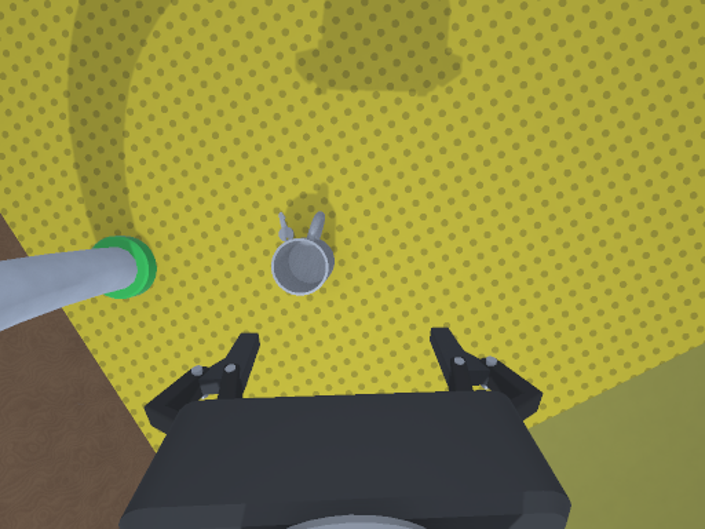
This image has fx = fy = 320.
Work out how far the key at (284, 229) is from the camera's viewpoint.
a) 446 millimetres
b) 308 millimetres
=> a
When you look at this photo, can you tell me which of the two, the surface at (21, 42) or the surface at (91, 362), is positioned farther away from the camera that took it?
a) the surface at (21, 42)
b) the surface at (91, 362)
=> b
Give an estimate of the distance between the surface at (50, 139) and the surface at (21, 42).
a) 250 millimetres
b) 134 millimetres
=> b
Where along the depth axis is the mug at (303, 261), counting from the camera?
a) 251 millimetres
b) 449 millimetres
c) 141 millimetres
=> b
